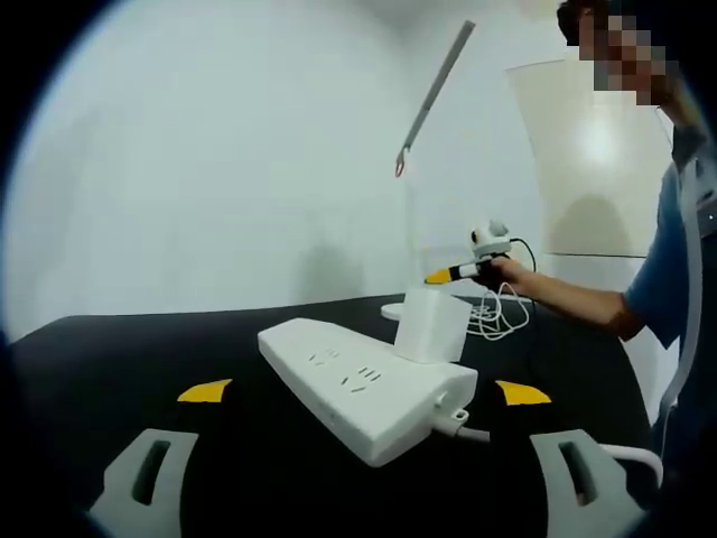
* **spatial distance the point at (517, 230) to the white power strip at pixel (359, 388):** 73cm
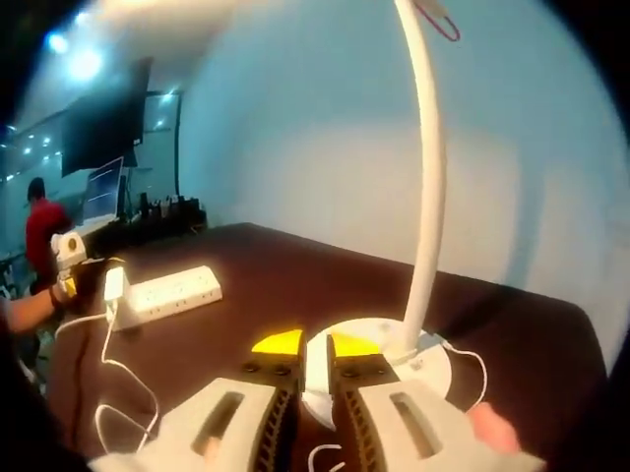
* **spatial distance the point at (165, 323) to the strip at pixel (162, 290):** 5cm
